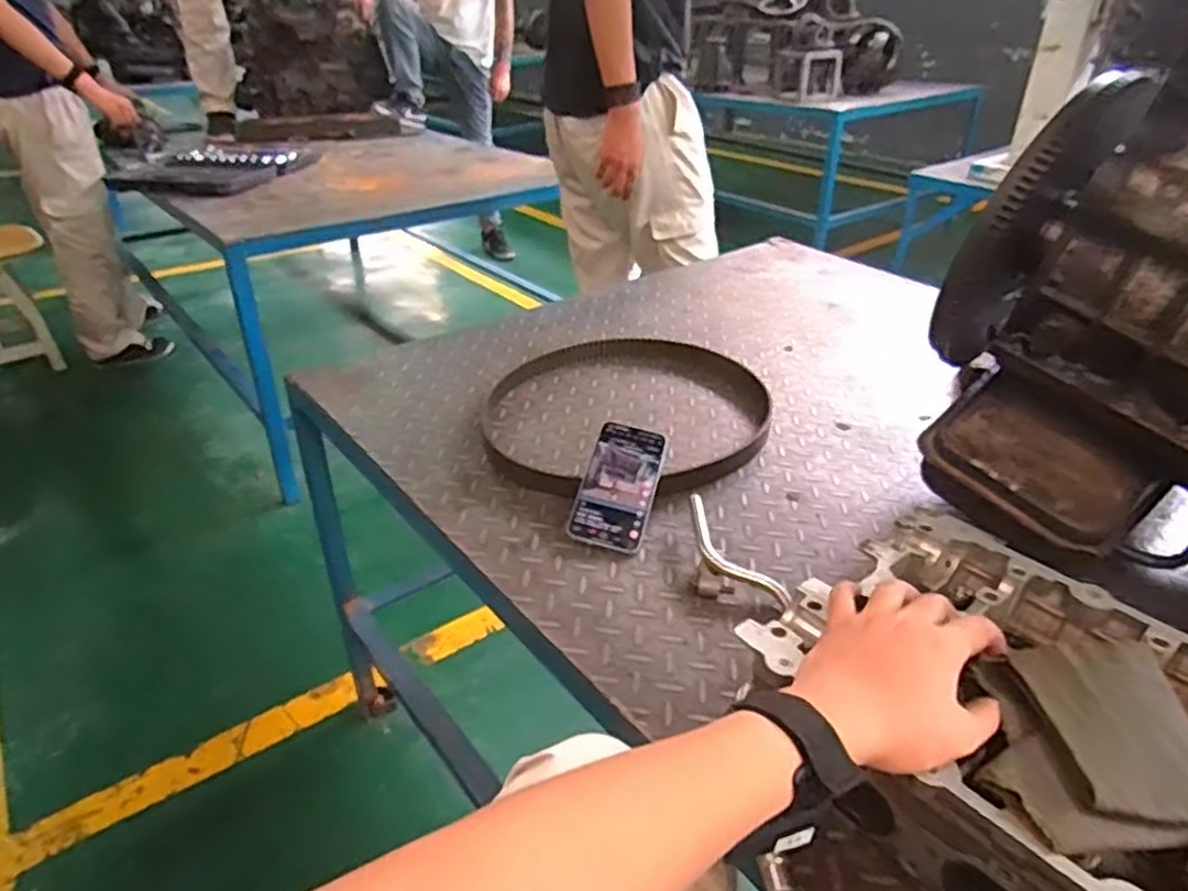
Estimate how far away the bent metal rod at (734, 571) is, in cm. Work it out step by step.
Edges: (689, 498), (790, 607)
Actual size parallel to the image plane ≈ 14.9 cm
Size in the image = √((790 - 689)² + (607 - 498)²) = 149 px
Focal length ≈ 760 px
Depth = focal length × actual size / size in the image = 760 × 14.9 / 149 = 76.0 cm
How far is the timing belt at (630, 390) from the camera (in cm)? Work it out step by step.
Edges: (481, 415), (772, 415)
Actual size parallel to the image plane ≈ 39.3 cm
Size in the image = 772 - 481 = 291 px
Depth = focal length × actual size / size in the image = 760 × 39.3 / 291 = 102.6 cm
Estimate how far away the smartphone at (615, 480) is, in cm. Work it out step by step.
Edges: (636, 427), (600, 548)
Actual size parallel to the image plane ≈ 13.7 cm
Size in the image = √((636 - 600)² + (548 - 427)²) = 126 px
Depth = focal length × actual size / size in the image = 760 × 13.7 / 126 = 82.6 cm
